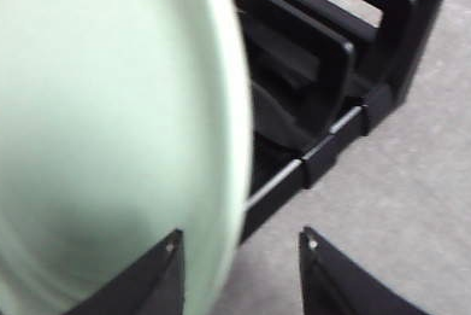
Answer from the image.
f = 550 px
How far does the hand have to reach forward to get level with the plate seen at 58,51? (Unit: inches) 2.8
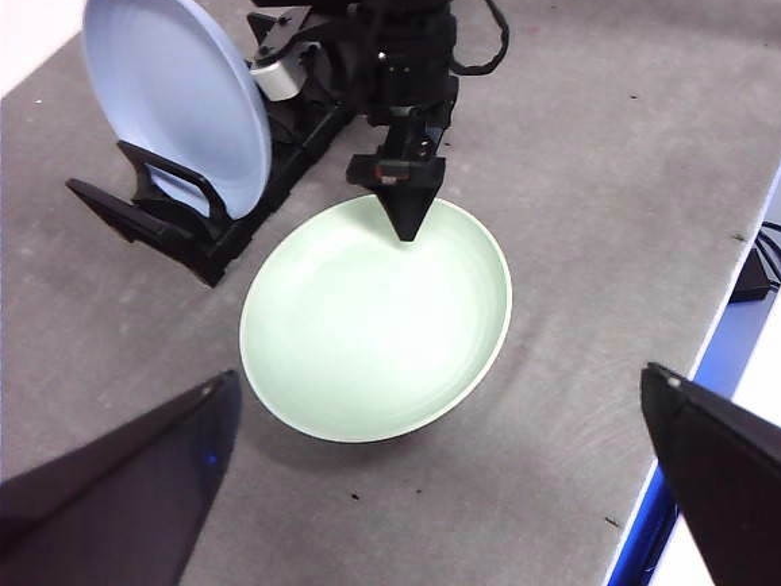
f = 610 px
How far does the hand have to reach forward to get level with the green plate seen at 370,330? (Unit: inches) 12.0
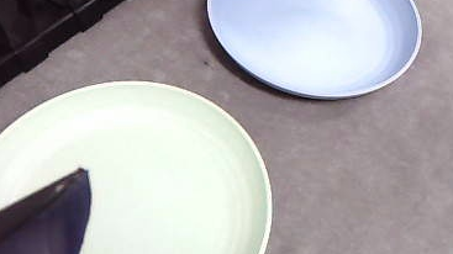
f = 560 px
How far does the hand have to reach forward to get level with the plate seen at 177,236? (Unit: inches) 8.5
